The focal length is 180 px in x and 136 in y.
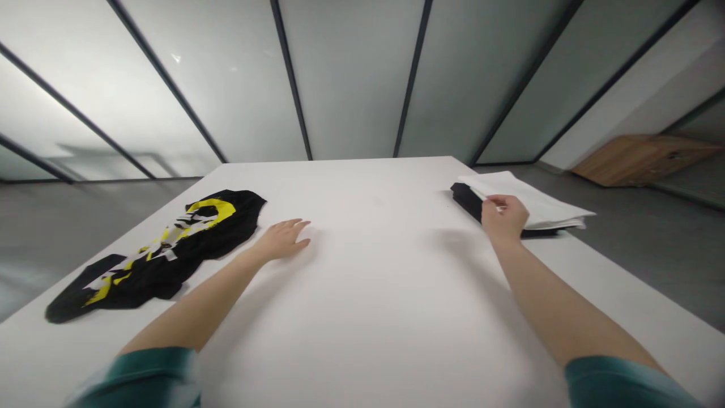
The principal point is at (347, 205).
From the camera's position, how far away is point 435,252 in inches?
16.23

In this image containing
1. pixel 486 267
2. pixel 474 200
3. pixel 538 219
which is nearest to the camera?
pixel 486 267

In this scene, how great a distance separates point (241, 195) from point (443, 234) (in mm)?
680

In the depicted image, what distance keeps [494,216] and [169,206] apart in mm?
934

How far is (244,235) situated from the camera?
48.1 centimetres

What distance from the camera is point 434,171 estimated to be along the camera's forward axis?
73.7cm

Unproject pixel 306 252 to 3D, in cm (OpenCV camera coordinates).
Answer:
(-9.6, 14.8, 41.4)

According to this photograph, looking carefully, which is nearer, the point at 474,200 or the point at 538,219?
the point at 538,219

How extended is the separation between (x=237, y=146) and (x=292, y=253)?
2.199 m

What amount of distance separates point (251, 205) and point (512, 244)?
684mm

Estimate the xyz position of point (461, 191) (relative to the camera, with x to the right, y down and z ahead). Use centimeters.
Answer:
(37.7, -6.0, 58.1)

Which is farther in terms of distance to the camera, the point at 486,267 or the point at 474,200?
the point at 474,200

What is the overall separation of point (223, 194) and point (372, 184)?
1.789ft

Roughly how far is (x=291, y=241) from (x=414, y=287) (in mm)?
275

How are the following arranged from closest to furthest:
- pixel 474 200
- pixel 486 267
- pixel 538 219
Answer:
pixel 486 267 < pixel 538 219 < pixel 474 200

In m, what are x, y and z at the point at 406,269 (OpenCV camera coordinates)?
(0.125, 0.179, 0.368)

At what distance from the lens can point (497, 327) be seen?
0.303 metres

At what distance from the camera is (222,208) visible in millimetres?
585

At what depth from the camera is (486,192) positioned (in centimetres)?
52.5

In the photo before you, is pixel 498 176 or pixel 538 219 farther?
pixel 498 176

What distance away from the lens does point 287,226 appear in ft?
1.327

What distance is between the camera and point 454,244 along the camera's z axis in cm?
43.3

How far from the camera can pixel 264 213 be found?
563mm
